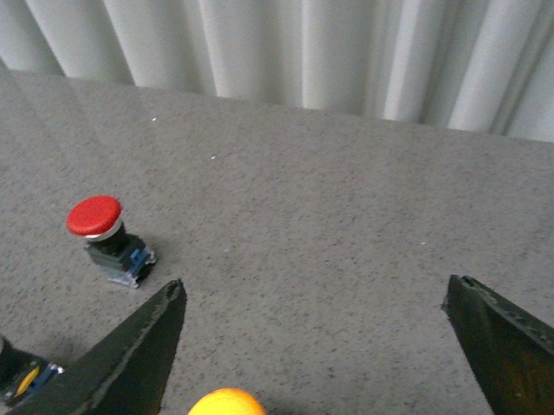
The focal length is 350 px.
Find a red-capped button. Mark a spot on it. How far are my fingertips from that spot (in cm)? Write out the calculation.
Where the fingertips would meet: at (304, 288), depth: about 10.0 cm
Red-capped button: at (95, 215), depth: about 25.7 cm
Ahead = object depth - fingertip depth = 25.7 - 10.0 = 15.7 cm
Right of the fingertips: about -14.4 cm
Down from the fingertips: about -1.9 cm
Straight-line distance = sqrt(ahead^2 + right^2 + down^2) = sqrt(15.7^2 + (-14.4)^2 + (-1.9)^2) = 21.4 cm
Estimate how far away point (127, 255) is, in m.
0.276
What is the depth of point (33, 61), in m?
0.633
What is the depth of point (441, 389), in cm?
22.4
